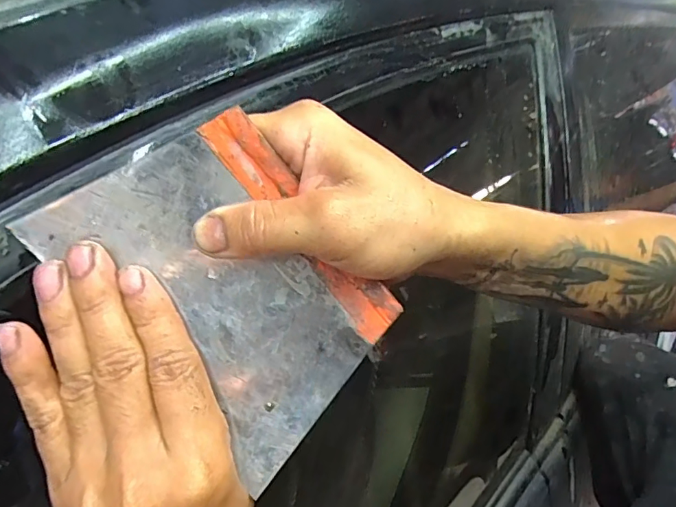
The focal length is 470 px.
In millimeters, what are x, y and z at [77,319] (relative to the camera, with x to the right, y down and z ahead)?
(-101, 26, 192)

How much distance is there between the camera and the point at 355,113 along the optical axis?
326 millimetres

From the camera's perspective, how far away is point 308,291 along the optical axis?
0.703 ft

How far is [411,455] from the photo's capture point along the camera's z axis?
0.69 meters

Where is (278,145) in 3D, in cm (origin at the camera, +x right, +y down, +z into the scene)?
(-2.5, -4.5, 19.9)

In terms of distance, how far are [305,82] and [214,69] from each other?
61mm

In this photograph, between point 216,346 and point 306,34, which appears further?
point 306,34

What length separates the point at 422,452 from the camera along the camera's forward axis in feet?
2.25

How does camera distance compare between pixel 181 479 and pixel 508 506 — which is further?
pixel 508 506

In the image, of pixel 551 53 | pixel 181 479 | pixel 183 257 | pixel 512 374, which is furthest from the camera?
pixel 512 374

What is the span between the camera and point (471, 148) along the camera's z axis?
0.43 meters

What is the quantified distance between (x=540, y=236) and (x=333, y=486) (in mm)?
538

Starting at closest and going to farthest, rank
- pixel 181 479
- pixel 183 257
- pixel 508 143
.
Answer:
1. pixel 181 479
2. pixel 183 257
3. pixel 508 143

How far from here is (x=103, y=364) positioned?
0.19 m

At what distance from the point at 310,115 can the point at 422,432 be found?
0.60 m

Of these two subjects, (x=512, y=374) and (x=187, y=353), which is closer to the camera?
(x=187, y=353)

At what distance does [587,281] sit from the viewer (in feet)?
0.89

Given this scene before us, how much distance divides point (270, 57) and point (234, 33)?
23 mm

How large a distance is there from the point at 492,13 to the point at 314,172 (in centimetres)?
32.9

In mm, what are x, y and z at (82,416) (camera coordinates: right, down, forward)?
(-97, 62, 190)

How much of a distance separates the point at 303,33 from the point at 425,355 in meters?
0.53

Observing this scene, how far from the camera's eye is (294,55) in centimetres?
27.9

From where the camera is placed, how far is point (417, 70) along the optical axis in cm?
35.7
